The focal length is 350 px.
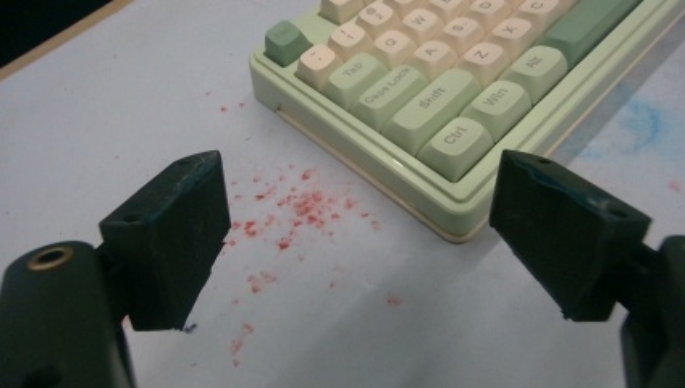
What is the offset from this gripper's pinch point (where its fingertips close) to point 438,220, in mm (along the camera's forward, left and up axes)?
(20, -30, -14)

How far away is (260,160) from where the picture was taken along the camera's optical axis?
181 mm

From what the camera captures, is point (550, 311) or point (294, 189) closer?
point (550, 311)

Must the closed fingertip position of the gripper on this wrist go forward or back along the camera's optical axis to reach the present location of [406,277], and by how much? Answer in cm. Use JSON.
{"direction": "forward", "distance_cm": 2.2}

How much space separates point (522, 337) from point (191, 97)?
22.3 cm

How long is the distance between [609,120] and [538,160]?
84mm

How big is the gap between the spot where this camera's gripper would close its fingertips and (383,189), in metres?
0.045

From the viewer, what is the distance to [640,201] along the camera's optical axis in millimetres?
125

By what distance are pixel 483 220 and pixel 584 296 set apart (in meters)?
0.059

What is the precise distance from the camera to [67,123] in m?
0.247

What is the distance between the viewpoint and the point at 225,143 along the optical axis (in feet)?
0.642

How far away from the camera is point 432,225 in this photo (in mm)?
135

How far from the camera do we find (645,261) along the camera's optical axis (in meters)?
0.067

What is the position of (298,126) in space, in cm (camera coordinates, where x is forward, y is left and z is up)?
(18.4, 2.4, 3.6)

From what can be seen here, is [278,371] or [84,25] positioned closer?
[278,371]

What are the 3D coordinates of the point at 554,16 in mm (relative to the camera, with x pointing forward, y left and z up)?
(149, -91, 76)

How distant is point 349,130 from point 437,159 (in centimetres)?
4.0

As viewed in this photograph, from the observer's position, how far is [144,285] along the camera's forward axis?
0.070 m

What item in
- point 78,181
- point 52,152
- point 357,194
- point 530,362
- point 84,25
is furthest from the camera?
point 84,25

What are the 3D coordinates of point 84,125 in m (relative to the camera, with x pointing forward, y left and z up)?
(0.240, 0.178, 0.048)

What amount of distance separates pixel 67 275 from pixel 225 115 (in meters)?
0.162

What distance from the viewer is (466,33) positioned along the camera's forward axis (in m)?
0.151

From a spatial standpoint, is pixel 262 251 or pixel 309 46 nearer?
pixel 262 251

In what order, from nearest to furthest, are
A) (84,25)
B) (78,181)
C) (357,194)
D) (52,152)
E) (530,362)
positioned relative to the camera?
(530,362) < (357,194) < (78,181) < (52,152) < (84,25)

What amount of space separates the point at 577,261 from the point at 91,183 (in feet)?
0.778

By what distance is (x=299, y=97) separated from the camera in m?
0.161

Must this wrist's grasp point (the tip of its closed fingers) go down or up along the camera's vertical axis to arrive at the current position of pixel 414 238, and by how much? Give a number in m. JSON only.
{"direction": "down", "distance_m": 0.022}
